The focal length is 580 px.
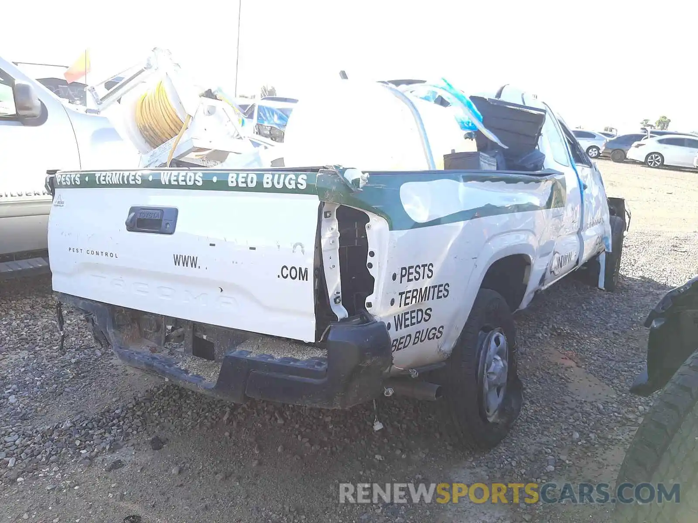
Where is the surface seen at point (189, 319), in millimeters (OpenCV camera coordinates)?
(-769, 278, 2789)

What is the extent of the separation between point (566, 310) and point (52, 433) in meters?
4.56

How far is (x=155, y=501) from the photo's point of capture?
277 centimetres

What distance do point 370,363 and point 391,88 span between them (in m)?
1.98

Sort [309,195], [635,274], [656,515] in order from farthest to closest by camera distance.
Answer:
1. [635,274]
2. [309,195]
3. [656,515]

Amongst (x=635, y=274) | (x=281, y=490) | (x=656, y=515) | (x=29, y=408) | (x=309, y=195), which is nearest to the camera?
(x=656, y=515)

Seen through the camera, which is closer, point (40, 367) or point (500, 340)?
point (500, 340)

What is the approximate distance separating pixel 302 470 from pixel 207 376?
2.43ft

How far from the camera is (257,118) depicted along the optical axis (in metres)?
12.7

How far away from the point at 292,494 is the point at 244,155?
104 inches

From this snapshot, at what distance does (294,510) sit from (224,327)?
3.02 feet

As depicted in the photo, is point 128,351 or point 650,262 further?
point 650,262

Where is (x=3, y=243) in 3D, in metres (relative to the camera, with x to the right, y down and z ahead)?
(-2.91, -0.15, 4.88)

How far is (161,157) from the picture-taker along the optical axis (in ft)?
16.0

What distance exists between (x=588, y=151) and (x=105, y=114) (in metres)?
24.9

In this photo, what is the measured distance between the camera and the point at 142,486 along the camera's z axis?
2877mm

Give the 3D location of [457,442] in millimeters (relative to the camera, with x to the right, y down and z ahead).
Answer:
(590, 981, 3145)

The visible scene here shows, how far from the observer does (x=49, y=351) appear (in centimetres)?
434

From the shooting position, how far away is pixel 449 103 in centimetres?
394

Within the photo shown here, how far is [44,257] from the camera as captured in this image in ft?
17.6

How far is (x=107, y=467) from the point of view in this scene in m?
3.02

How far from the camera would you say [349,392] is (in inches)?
93.1

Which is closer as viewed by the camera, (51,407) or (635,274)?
(51,407)
